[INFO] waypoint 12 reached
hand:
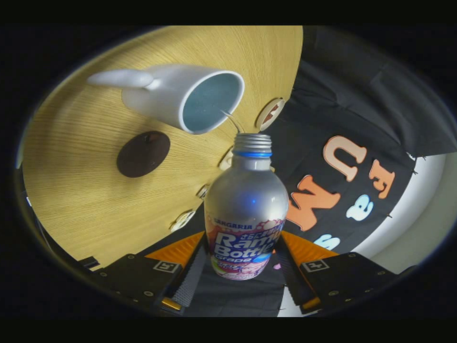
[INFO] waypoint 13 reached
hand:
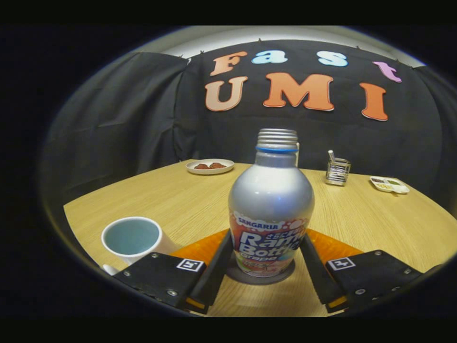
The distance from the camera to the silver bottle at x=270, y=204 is 0.092 meters.
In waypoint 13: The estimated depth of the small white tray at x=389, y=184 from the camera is 0.312 meters.
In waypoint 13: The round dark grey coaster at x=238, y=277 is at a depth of 0.143 meters.
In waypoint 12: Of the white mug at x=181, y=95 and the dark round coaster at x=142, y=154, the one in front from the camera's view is the white mug.
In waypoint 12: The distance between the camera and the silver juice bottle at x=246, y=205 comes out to 0.096 meters.
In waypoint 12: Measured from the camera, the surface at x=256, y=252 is 0.110 meters away.
